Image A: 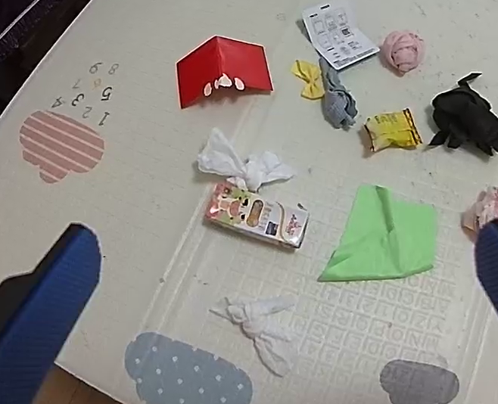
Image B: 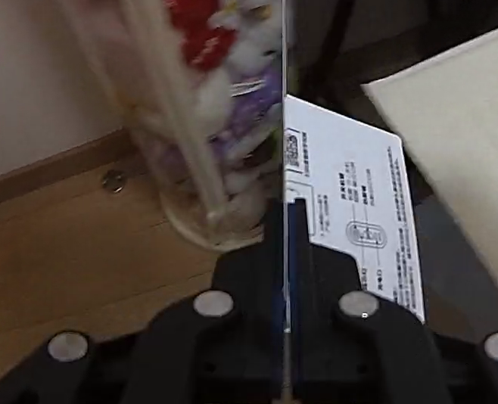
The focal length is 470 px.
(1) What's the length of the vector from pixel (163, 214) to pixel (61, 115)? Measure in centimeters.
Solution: 27.0 centimetres
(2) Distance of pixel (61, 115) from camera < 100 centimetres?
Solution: yes
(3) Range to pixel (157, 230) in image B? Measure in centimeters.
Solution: 88.3 centimetres
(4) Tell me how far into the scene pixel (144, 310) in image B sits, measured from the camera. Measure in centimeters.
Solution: 81.5 centimetres
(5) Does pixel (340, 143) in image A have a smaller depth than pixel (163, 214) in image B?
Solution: yes
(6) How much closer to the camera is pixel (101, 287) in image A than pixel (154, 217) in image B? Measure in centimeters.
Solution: 30.7 centimetres
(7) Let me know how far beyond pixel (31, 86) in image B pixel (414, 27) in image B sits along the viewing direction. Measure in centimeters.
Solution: 20.2 centimetres
